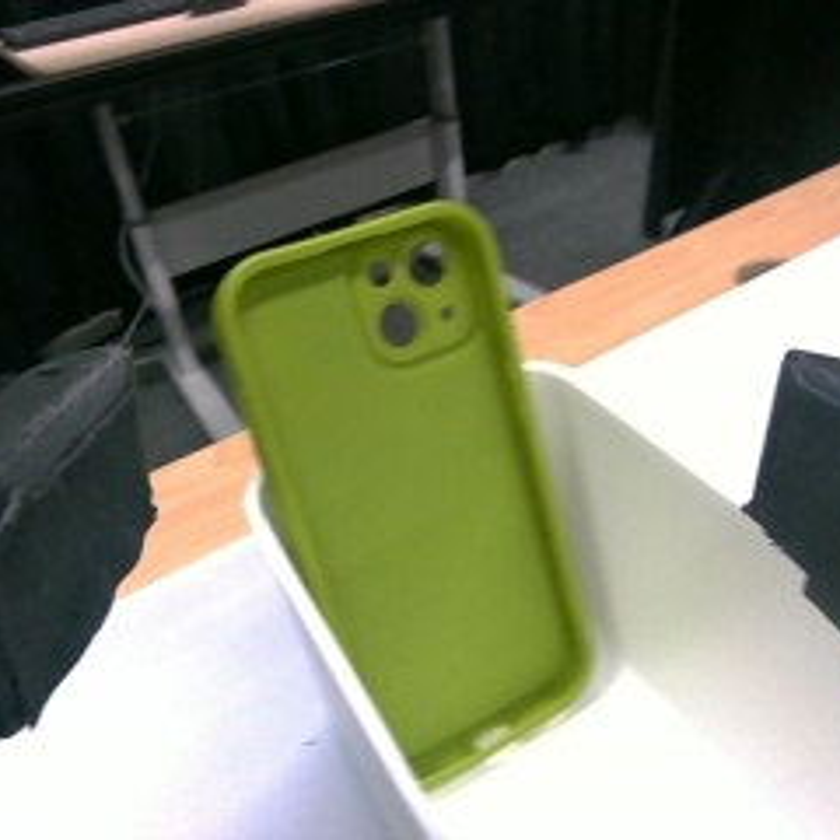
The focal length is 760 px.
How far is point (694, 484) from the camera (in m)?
0.179
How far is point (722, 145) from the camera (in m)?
1.458
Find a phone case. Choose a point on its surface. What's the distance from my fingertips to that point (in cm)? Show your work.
Where the fingertips would meet: pixel (465, 434), depth ~ 11.2 cm
Phone case: pixel (358, 313), depth ~ 19.8 cm
Ahead = object depth - fingertip depth = 19.8 - 11.2 = 8.6 cm
Right of the fingertips ~ -2.0 cm
Down from the fingertips ~ -3.0 cm
Total distance = sqrt(ahead**2 + right**2 + down**2) = sqrt(8.6**2 + (-2.0)**2 + (-3.0)**2) = 9.3 cm
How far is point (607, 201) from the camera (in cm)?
219.3
